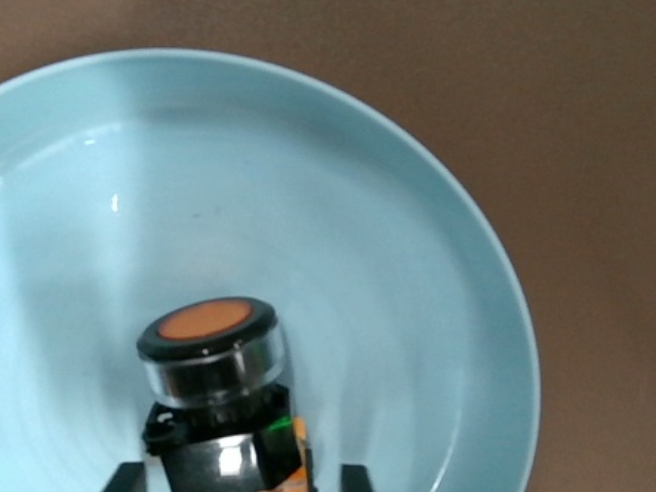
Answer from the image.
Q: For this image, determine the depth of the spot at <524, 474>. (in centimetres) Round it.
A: 15
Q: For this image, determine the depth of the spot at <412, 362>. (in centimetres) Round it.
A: 16
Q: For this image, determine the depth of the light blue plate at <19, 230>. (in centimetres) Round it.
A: 14
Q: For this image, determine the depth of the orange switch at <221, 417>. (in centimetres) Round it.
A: 13
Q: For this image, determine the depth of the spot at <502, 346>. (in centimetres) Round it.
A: 15
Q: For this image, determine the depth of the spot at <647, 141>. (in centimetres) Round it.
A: 16
